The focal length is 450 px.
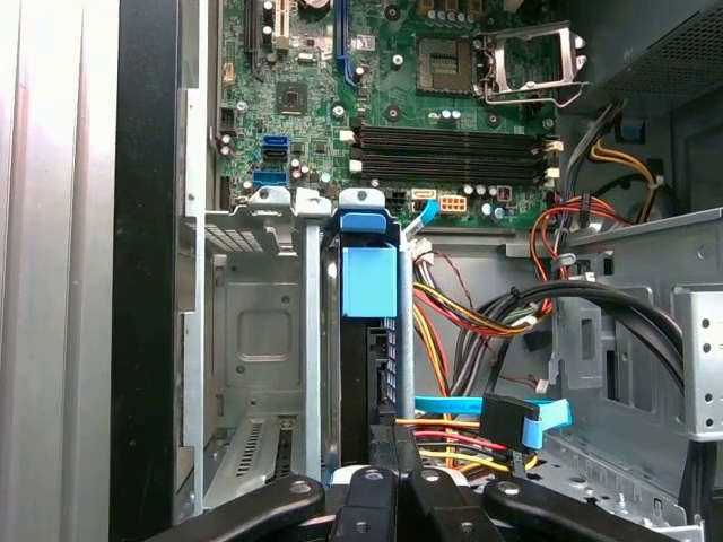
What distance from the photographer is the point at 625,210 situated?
352 mm

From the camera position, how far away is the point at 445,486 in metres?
0.110

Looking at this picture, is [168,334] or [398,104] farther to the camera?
[398,104]

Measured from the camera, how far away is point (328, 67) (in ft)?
1.032

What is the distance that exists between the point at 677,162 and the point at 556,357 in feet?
0.673

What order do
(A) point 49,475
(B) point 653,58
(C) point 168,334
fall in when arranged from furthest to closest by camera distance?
(A) point 49,475, (B) point 653,58, (C) point 168,334

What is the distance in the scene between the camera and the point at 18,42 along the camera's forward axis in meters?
0.304

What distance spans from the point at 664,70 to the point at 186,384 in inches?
13.10

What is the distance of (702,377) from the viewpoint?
0.589 ft

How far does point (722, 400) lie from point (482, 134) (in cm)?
21.6

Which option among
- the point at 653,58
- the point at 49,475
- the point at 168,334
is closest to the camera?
the point at 168,334

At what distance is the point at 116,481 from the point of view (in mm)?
136

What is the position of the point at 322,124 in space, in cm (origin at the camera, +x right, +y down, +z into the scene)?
(-2.7, -10.6, 31.1)

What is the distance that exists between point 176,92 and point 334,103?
18.3cm

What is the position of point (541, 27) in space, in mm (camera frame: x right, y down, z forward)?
(130, -180, 319)

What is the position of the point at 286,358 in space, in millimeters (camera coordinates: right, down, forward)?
(-53, 58, 314)

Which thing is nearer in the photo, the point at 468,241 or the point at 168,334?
the point at 168,334

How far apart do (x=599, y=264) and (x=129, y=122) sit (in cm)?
27.8

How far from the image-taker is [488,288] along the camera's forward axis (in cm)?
33.5

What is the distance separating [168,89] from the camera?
0.144m

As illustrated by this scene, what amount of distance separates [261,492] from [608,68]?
323 mm

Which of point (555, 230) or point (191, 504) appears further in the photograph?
point (555, 230)

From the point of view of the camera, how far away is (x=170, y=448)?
0.139 meters
